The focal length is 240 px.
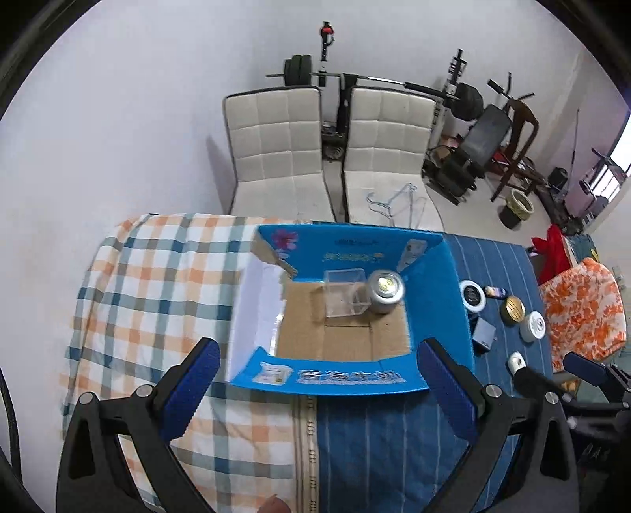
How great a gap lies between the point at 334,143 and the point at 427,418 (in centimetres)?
183.5

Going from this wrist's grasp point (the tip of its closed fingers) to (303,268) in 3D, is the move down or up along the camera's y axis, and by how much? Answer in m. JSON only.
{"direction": "up", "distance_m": 0.035}

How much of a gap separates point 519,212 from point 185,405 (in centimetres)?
211.0

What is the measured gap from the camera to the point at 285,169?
1.039 m

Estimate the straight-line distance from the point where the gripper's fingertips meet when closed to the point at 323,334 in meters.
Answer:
0.296

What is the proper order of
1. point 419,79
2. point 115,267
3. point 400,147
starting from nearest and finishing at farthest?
point 115,267
point 400,147
point 419,79

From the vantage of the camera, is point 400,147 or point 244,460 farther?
point 400,147

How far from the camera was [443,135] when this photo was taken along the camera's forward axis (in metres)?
1.758

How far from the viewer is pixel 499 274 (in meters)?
0.481

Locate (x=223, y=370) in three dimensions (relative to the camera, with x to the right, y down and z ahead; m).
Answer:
(-0.166, 0.180, 0.378)

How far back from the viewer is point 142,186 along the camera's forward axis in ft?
1.892

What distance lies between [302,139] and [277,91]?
24.3cm

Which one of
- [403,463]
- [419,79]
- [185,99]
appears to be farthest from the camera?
[419,79]

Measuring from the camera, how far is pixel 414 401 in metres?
0.355

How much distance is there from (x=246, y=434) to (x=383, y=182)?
1.082 meters

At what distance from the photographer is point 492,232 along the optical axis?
150.5cm

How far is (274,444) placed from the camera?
318 mm

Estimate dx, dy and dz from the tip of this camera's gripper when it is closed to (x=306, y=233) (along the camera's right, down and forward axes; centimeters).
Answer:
(-1.7, -9.2, 26.8)

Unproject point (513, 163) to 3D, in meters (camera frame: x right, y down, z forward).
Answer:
(1.582, -0.848, 1.336)

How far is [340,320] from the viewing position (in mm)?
429

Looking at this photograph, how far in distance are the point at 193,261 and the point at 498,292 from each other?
0.697 metres

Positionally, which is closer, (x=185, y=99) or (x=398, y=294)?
(x=398, y=294)

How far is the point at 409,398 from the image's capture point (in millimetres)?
358

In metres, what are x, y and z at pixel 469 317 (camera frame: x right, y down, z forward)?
(0.319, 0.104, 0.431)

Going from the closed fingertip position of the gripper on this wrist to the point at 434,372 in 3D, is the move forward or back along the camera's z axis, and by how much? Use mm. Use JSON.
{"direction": "back", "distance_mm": 40}

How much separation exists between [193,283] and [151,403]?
44.4 cm

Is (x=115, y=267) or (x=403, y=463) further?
(x=115, y=267)
